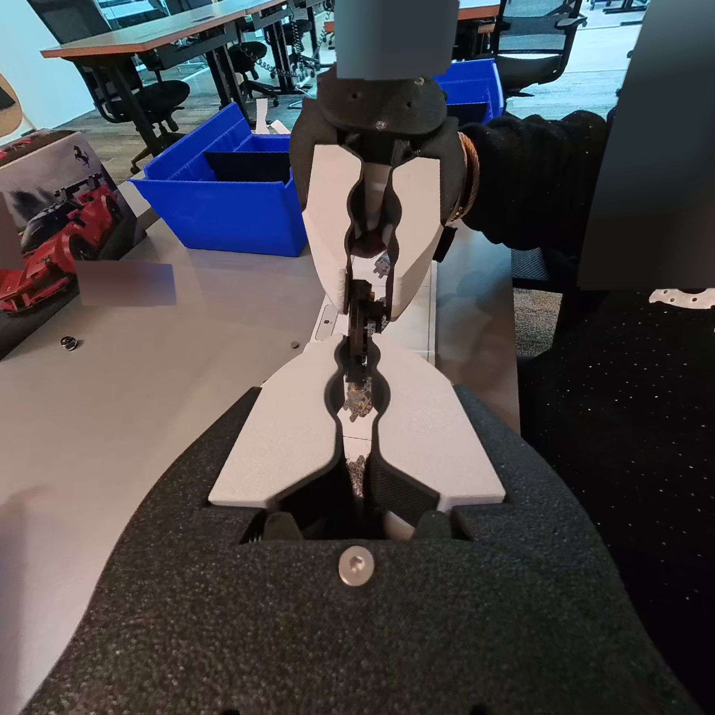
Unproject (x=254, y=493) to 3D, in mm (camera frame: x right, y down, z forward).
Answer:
(-22, 30, 65)

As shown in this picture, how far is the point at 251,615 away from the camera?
45 mm

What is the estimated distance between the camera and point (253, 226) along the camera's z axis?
37.9 centimetres

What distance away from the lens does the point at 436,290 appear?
1.122ft

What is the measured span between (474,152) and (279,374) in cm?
24.1

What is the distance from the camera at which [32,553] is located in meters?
0.217

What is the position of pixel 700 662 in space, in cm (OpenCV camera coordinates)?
(15.6, 13.9, 13.7)

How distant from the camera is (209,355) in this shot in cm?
31.7

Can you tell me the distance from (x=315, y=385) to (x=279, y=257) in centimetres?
36.4

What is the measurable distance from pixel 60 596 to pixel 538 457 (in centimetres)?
30.5

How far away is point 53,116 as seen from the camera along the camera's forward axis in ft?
11.573

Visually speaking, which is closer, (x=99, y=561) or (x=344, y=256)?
(x=344, y=256)

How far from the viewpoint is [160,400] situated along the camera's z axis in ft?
0.946

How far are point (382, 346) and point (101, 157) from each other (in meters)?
4.078

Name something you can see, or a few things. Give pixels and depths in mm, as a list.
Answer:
- bench (155, 387): 298 mm
- black lego assembly (359, 333): 134 mm

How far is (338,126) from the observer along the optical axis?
162 mm

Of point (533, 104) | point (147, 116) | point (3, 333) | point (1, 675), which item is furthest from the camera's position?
point (533, 104)

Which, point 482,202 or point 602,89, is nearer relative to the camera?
point 482,202
